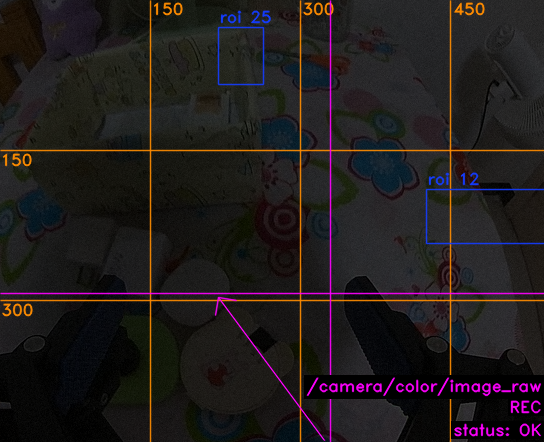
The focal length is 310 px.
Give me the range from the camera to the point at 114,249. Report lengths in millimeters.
Roughly 230 mm from the viewpoint.

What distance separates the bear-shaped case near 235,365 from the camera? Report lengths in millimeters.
208 mm or so.

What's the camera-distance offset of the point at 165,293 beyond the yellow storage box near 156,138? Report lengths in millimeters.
Something like 31 mm.

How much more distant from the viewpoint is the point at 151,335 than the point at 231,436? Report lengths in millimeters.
By about 29 mm.

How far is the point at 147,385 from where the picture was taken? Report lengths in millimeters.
Its depth is about 196 mm.

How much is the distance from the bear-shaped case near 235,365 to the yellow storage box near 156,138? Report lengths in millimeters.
Just about 170 mm.

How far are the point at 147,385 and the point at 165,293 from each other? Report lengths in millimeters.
roughly 74 mm

